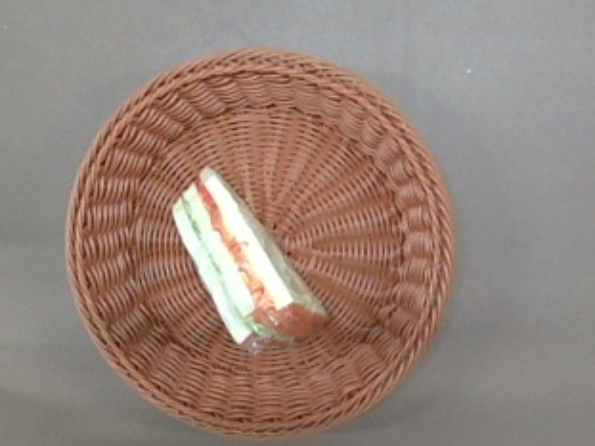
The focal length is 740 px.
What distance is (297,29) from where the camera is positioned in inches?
23.52

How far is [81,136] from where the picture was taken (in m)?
0.62

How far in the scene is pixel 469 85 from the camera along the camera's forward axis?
0.59 m

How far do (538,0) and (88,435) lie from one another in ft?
1.69

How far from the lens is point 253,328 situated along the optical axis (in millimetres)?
487

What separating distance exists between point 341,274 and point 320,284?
19 millimetres

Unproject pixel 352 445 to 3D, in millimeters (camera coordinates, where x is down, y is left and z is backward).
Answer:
(191, -48, -622)

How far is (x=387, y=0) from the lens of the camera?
0.59 m

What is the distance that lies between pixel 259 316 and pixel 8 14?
1.067 ft

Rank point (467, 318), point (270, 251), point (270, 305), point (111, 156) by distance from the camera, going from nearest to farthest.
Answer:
point (270, 305)
point (270, 251)
point (111, 156)
point (467, 318)

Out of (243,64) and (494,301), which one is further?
(494,301)

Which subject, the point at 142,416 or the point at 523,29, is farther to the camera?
the point at 142,416

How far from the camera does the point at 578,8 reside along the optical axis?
1.902 feet

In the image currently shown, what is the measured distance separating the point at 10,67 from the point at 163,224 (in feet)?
0.57

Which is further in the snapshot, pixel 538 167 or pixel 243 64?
pixel 538 167

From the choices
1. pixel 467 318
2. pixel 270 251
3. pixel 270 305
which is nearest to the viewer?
pixel 270 305

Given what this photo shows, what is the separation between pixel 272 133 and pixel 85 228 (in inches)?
6.33

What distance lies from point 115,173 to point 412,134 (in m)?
0.23

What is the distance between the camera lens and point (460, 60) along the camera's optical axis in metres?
0.59

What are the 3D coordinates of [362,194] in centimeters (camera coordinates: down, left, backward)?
(-2.2, -5.2, -59.1)

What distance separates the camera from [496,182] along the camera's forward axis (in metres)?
0.59

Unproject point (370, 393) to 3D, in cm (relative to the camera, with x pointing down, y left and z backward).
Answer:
(13.2, -5.6, -56.2)

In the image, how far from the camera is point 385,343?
1.900 feet
